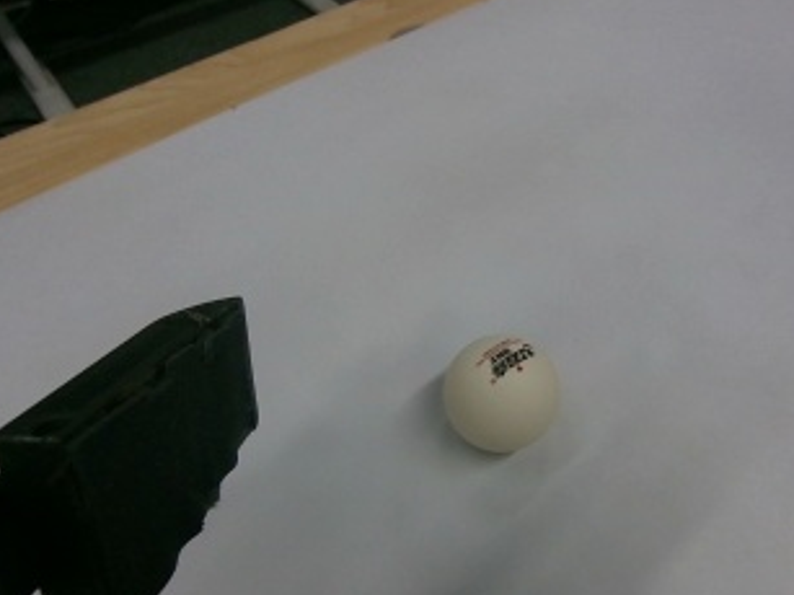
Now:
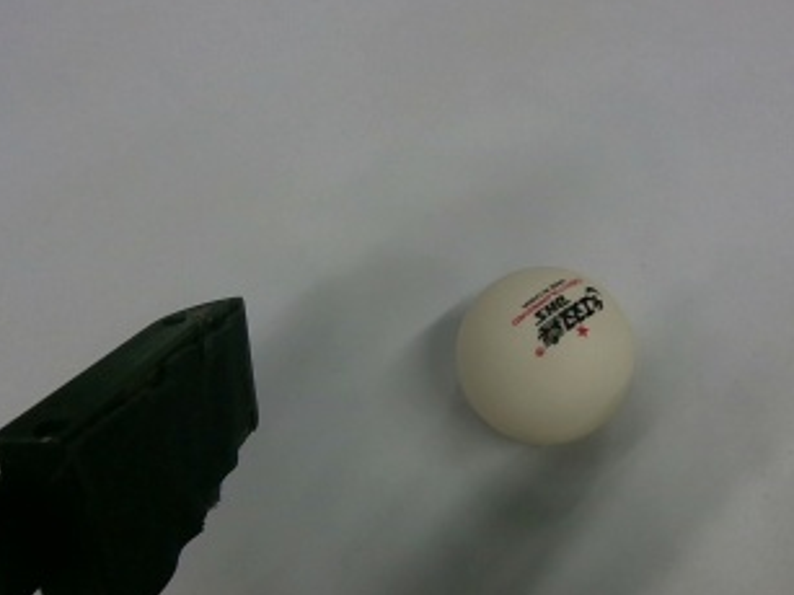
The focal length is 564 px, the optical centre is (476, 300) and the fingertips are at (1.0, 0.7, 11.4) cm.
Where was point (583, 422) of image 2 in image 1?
[527, 431]
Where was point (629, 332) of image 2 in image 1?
[554, 372]
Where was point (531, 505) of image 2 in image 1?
[501, 502]
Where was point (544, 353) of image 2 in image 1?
[496, 382]
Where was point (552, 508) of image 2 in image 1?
[519, 504]
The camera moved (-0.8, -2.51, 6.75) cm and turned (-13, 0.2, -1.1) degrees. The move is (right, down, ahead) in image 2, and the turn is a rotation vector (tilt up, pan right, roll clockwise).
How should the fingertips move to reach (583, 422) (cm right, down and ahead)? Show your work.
In image 1: (527, 431)
Lens distortion: small
With the camera's turn undone = (527, 431) rotated by (13, -0.2, 1.1) degrees = (522, 302)
Disparity in y = 302 - 422 = -120 px
Pixels from centre = 302 - 300 = 2 px
Depth = (focal length × move down - pixels from centre × move ahead) / disparity = (564 × (-2.51) - 2 × 6.75) / (-120) = (-1415.64 - 13.5) / (-120) = -1429.14 / (-120) = 11.9 cm
Right of the camera = (x - centre x) × depth / focal length = (583 - 476) × 11.9 / 564 = 2.3 cm
Down from the camera = (y - centre y) × depth / focal length = (422 - 300) × 11.9 / 564 = 2.6 cm
From the fingertips = (right, down, depth) - fingertips = (2.3, 2.6, 11.9) - (1.0, 0.7, 11.4) = (1.3, 1.9, 0.5) cm
Is that point where the fingertips would close? no
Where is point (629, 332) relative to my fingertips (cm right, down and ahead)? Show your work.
In image 1: (554, 372)
Lens distortion: small
With the camera's turn undone = (554, 372) rotated by (13, -0.2, 1.1) degrees = (552, 245)
Disparity in y = 245 - 332 = -87 px
Pixels from centre = 245 - 300 = -55 px
Depth = (focal length × move down - pixels from centre × move ahead) / disparity = (564 × (-2.51) - (-55) × 6.75) / (-87) = (-1415.64 - (-371.25)) / (-87) = -1044.39 / (-87) = 12.0 cm
Right of the camera = (x - centre x) × depth / focal length = (629 - 476) × 12.0 / 564 = 3.3 cm
Down from the camera = (y - centre y) × depth / focal length = (332 - 300) × 12.0 / 564 = 0.7 cm
From the fingertips = (right, down, depth) - fingertips = (3.3, 0.7, 12.0) - (1.0, 0.7, 11.4) = (2.3, 0.0, 0.6) cm
Is that point where the fingertips would close? maybe
